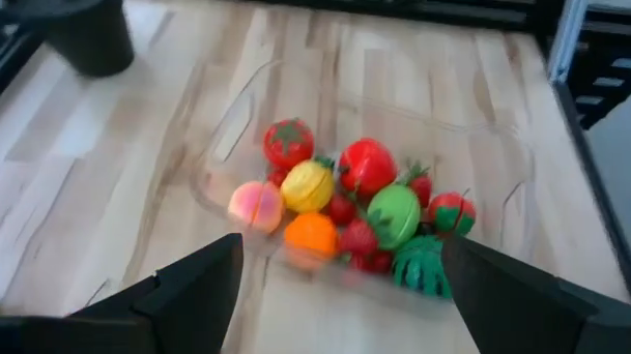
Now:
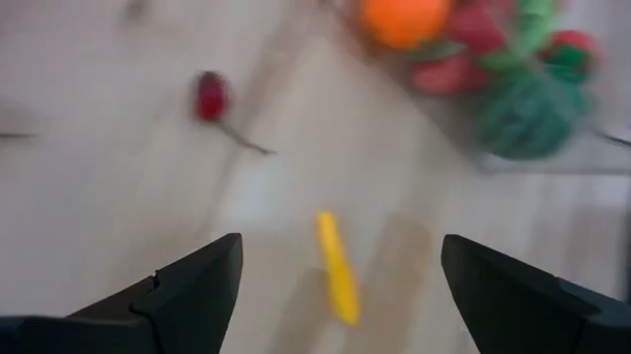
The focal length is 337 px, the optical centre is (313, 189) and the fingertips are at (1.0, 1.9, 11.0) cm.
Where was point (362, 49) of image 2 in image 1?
[300, 275]
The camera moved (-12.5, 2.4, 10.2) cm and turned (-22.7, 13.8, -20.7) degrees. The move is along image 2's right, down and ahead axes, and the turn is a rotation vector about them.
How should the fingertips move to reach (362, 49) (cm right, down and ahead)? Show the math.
Match in image 1: (300, 275)
Lens distortion: small
Without the rotation = (300, 275) rotated by (22.7, -13.8, 20.7) degrees = (212, 117)
Disparity in x = 212 - 362 = -150 px
Pixels from centre = 212 - 313 = -101 px
Depth = (focal length * move right - pixels from centre * move ahead) / disparity = (337 * (-12.5) - (-101) * 10.2) / (-150) = (-4212.5 - (-1030.2)) / (-150) = -3182.3 / (-150) = 21.2 cm
Right of the camera = (x - centre x) * depth / focal length = (362 - 313) * 21.2 / 337 = 3.1 cm
Down from the camera = (y - centre y) * depth / focal length = (49 - 189) * 21.2 / 337 = -8.8 cm
From the fingertips = (right, down, depth) - fingertips = (3.1, -8.8, 21.2) - (1.0, 1.9, 11.0) = (2.1, -10.7, 10.2) cm
Is that point where the fingertips would close? no
